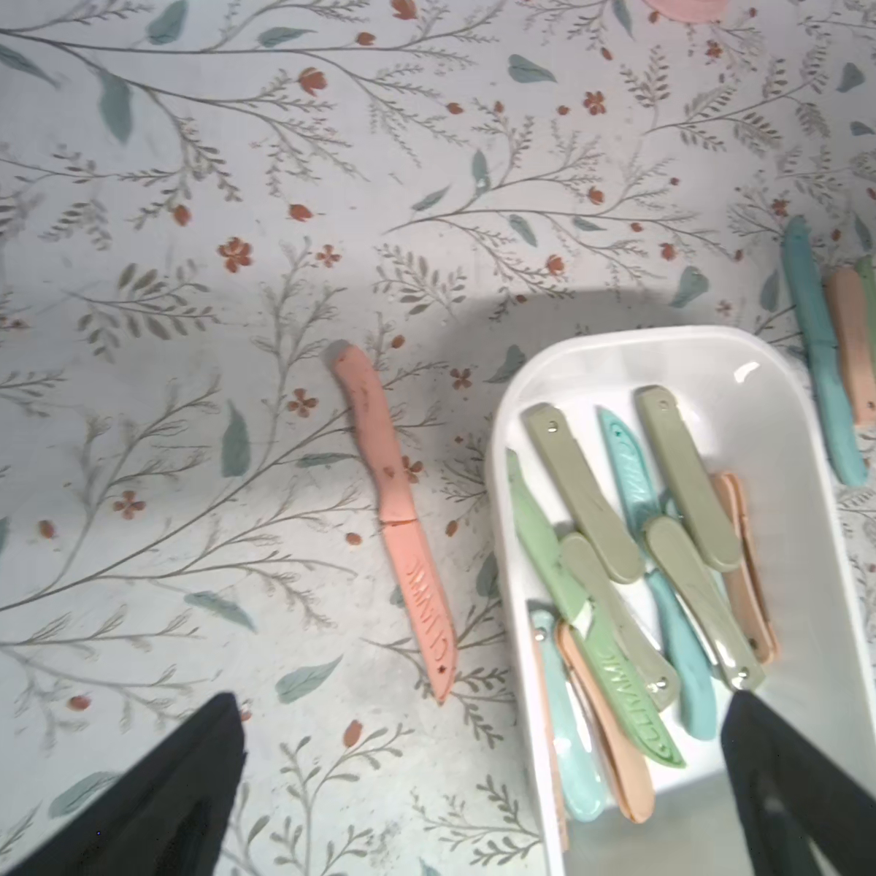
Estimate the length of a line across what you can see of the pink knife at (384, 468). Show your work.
True span ≈ 17.0 cm
Endpoints: (344, 340), (452, 687)
Span in the image = √((452 − 344)² + (687 − 340)²) = 363 px
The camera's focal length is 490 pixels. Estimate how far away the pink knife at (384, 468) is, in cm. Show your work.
Distance from the camera = focal length × true span ÷ span in the image = 490 × 17.0 ÷ 363 = 22.9 cm
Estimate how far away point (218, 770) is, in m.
0.086
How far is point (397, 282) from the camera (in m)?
0.268
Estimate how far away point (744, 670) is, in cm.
26.0
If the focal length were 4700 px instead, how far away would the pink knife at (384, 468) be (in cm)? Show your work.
Distance from the camera = focal length × true span ÷ span in the image = 4700 × 17.0 ÷ 363 = 220.1 cm
